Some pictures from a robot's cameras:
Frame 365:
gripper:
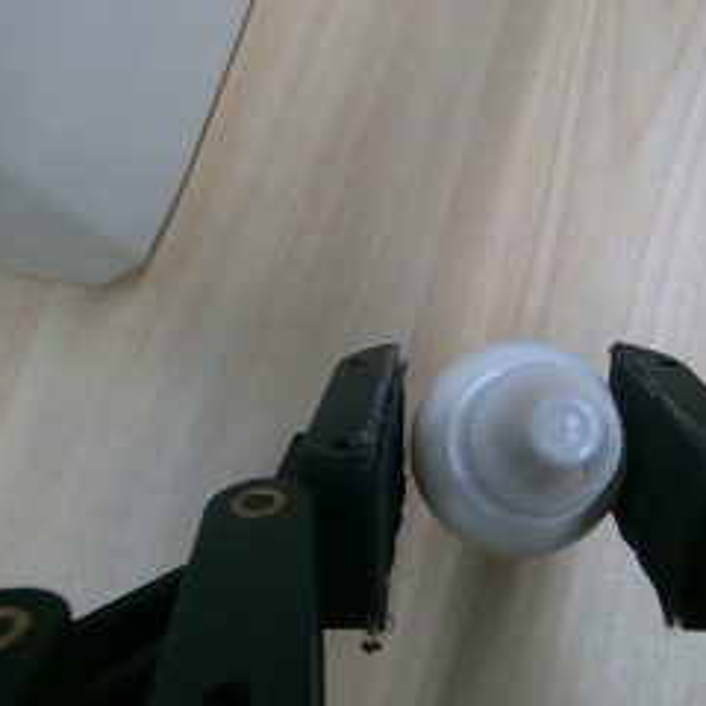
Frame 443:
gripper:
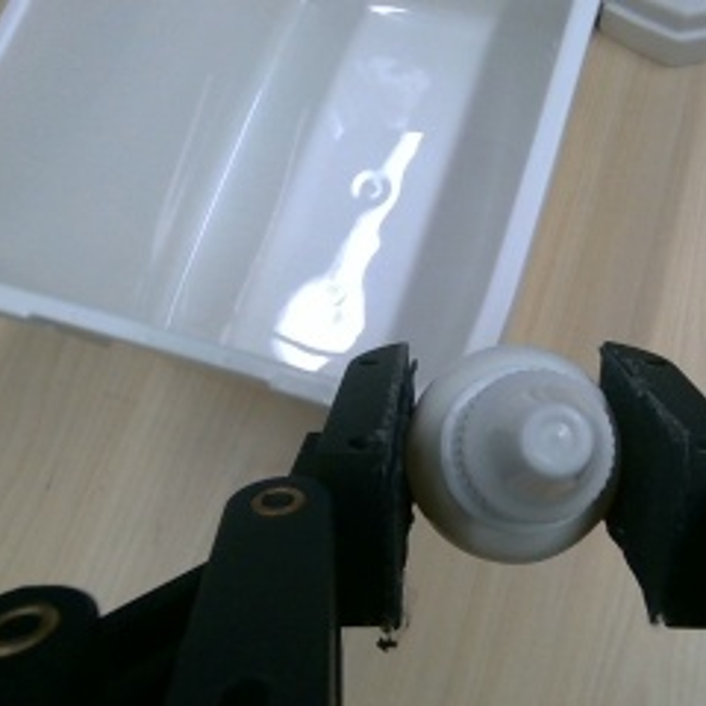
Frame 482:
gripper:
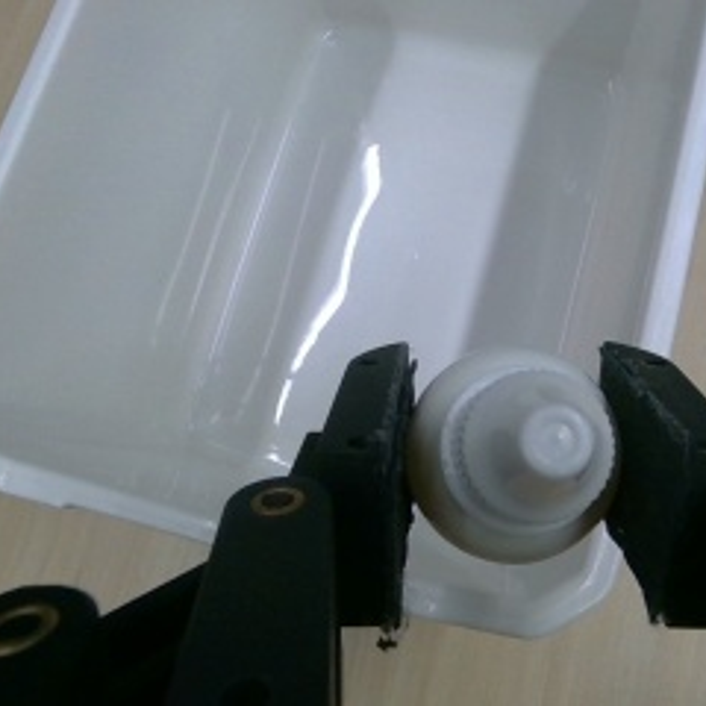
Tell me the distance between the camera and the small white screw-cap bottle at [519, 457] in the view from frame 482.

80 mm

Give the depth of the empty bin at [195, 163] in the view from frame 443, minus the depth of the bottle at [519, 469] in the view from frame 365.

236 mm

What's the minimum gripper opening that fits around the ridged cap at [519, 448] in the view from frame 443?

28 mm

